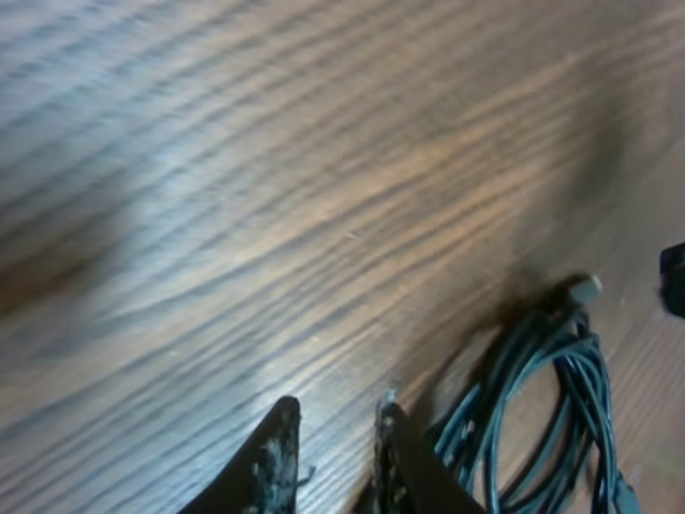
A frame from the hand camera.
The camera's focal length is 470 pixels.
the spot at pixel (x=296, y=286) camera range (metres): 0.155
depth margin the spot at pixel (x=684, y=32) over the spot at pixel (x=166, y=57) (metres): 0.146
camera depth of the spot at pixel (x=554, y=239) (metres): 0.226
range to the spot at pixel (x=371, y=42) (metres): 0.162
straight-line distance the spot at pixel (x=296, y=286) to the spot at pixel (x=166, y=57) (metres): 0.078
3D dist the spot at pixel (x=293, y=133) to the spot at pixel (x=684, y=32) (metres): 0.270
